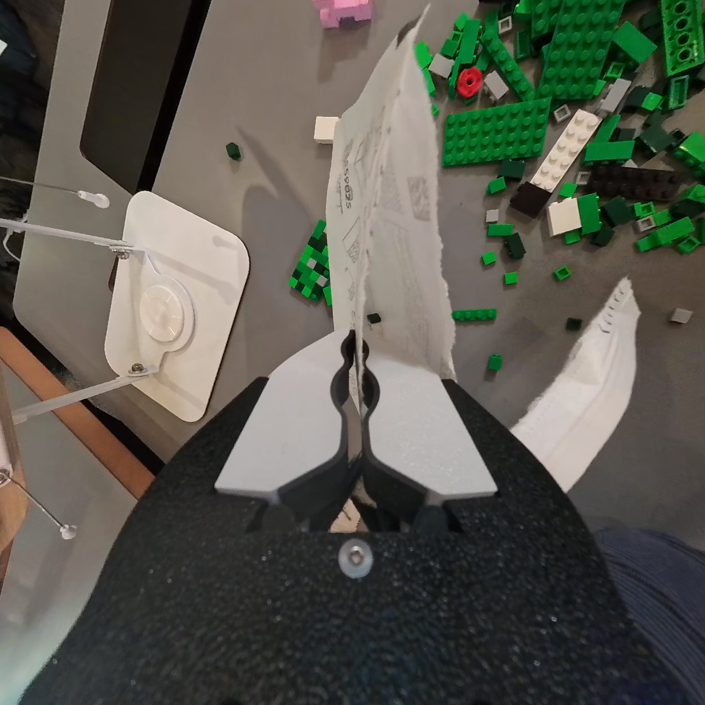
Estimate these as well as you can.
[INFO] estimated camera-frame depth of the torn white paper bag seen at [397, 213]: 0.080 m
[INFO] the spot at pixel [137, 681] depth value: 0.038 m
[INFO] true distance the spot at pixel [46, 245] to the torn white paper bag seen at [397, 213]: 0.523 m
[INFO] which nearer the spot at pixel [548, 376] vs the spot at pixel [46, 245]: the spot at pixel [548, 376]
